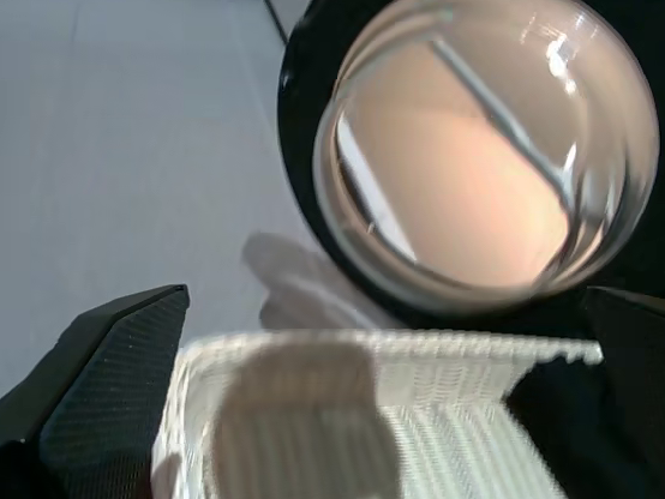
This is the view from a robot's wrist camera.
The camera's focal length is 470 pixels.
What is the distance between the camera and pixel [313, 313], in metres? 0.786 metres, roughly.
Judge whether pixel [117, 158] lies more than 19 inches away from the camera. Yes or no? yes
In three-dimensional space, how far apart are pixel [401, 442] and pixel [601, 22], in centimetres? Best guess: 32.0 centimetres.
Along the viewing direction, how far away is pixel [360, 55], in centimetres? 41.2 centimetres from the camera.
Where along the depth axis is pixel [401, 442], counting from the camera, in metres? Somewhere near 0.339 metres.
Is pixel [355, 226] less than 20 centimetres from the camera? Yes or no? no
